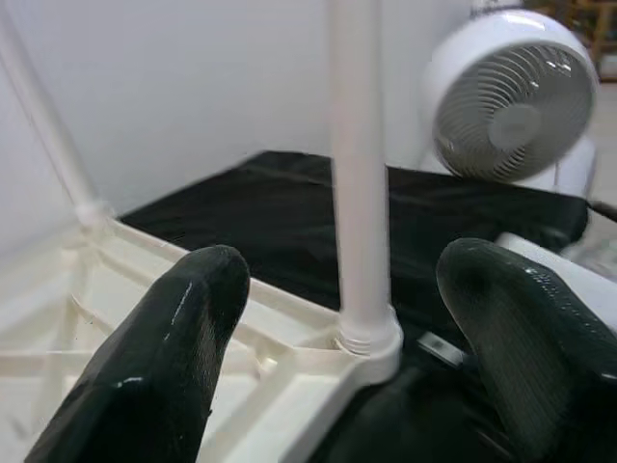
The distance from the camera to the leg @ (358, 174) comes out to 22 cm.
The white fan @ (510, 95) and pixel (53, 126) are 58 cm apart.
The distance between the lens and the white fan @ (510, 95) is 55 cm.
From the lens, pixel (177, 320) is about 6 cm away.
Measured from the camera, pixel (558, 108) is 55 cm away.
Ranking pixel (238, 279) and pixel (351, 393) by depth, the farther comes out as pixel (351, 393).
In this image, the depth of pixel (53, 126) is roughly 43 cm.
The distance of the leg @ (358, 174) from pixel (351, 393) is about 16 cm.
